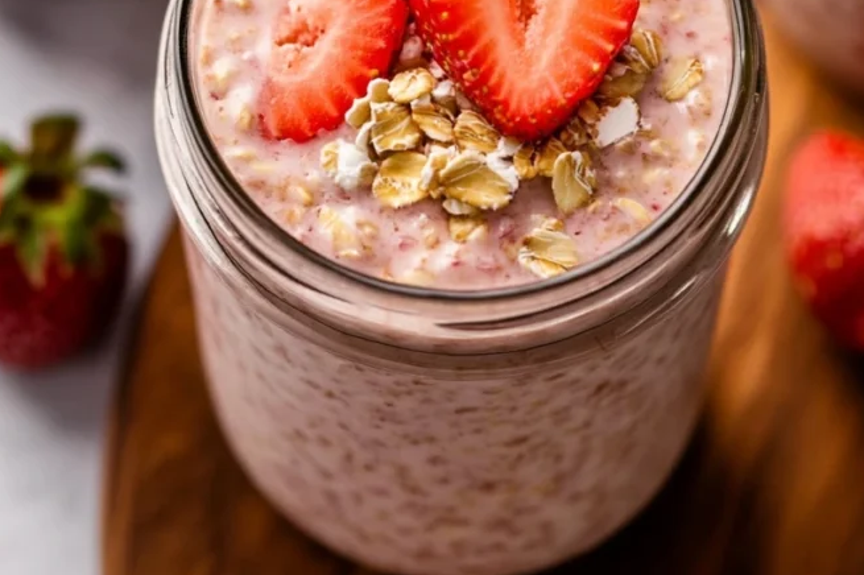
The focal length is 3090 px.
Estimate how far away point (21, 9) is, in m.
0.553
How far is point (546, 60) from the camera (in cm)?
40.3
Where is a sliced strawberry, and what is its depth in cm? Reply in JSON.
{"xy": [521, 20], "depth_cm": 40.6}
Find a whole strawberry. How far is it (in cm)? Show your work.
Location: (29, 244)
Edges: (27, 365), (37, 120)
Apparent size = sqrt((37 - 27)^2 + (365 - 120)^2) = 245 px
Physical size: about 3.9 cm
Distance from the camera = focal length * physical size / apparent size = 3090 * 3.9 / 245 = 49.2 cm
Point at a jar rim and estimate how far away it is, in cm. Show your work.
Location: (585, 272)
Edges: (166, 24), (763, 94)
Apparent size = sqrt((763 - 166)^2 + (94 - 24)^2) = 601 px
Physical size: about 7.8 cm
Distance from the camera = focal length * physical size / apparent size = 3090 * 7.8 / 601 = 40.1 cm
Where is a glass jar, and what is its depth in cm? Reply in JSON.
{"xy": [442, 360], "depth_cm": 39.5}
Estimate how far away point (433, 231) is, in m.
0.397
